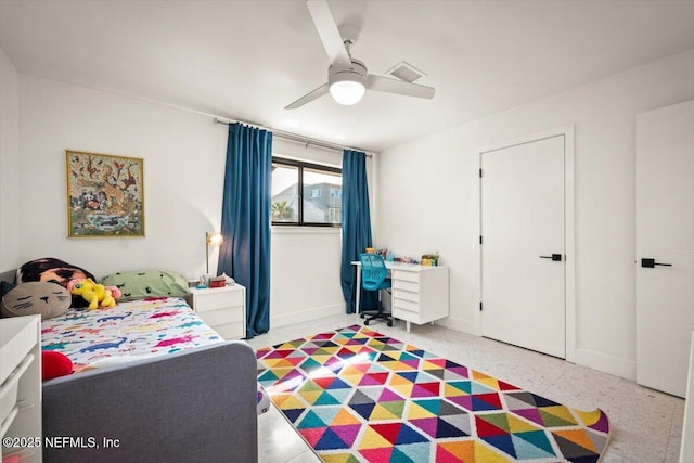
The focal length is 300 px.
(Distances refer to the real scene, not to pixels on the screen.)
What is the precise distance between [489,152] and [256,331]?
333cm

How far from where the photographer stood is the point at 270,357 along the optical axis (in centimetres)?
285

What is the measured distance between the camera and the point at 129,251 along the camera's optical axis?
2807 millimetres

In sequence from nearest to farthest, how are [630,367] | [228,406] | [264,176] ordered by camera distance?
[228,406] < [630,367] < [264,176]

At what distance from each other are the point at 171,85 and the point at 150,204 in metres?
1.13

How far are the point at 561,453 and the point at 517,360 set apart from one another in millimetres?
1251

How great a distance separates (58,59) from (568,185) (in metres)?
4.30

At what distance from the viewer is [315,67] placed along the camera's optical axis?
91.9 inches

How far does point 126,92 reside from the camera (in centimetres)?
273

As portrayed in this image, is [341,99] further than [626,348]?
No

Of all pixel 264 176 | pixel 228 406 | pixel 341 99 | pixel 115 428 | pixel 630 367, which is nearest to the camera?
pixel 115 428

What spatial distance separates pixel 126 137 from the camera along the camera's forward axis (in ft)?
9.19

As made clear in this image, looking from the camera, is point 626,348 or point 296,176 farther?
point 296,176

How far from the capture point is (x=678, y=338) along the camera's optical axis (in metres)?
2.15

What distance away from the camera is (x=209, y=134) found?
327 cm

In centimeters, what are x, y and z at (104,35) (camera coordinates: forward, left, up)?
(196, 158, 128)

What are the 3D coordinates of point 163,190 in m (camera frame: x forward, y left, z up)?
(2.99, 1.83, 0.41)

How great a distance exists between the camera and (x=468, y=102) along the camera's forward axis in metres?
2.99

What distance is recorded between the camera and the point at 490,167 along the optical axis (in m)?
3.34

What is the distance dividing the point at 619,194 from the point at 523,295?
122 cm

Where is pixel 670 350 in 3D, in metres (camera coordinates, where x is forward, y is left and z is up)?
(2.17, -2.34, -0.86)

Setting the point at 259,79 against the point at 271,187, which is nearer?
the point at 259,79

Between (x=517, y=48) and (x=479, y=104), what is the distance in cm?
94
